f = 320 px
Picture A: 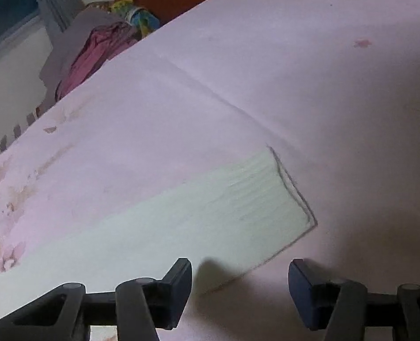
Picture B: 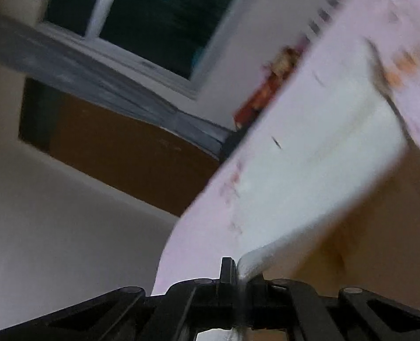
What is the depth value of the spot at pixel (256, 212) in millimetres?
It's 592 millimetres away.
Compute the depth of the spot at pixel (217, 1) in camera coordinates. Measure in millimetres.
Estimated at 2006 millimetres.
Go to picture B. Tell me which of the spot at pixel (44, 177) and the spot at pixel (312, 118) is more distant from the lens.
Probably the spot at pixel (44, 177).
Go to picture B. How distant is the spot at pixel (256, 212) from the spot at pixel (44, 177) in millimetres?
About 2719 millimetres apart.
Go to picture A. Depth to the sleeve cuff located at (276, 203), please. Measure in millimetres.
Its depth is about 154 millimetres.
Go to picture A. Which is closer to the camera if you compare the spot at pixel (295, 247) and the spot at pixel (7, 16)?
The spot at pixel (295, 247).
